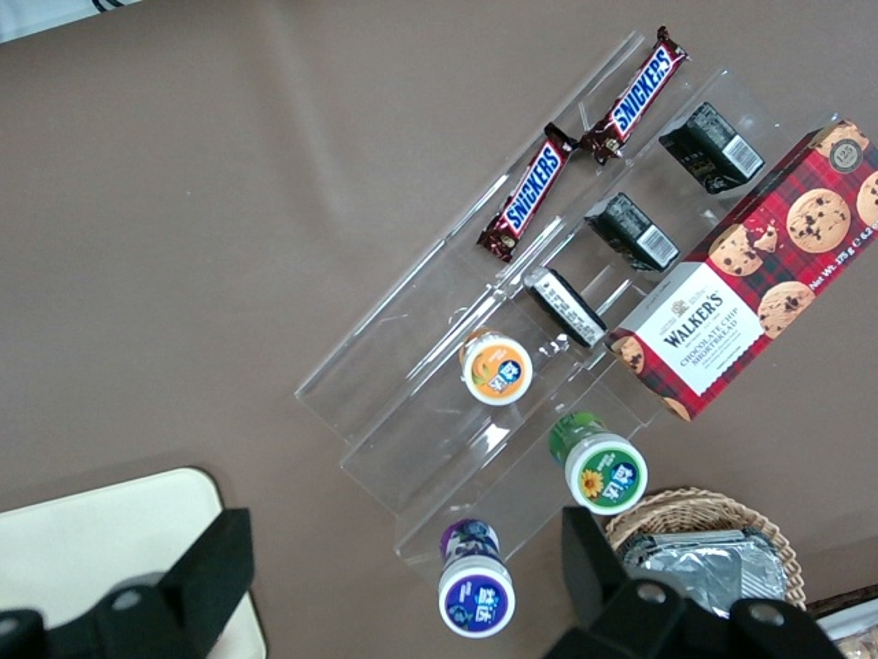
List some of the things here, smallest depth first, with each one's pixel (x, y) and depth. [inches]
white round container: [604, 472], 15.3 in
white round container: [497, 370], 15.6 in
white round container: [476, 592], 15.9 in
chocolate candy bar: [705, 144], 17.1 in
chocolate candy bar: [618, 221], 17.2 in
chocolate candy bar: [552, 291], 17.2 in
chocolate candy bar: [605, 140], 19.8 in
chocolate candy bar: [502, 234], 20.5 in
wicker basket: [687, 510], 22.8 in
clear plastic tray: [417, 441], 23.1 in

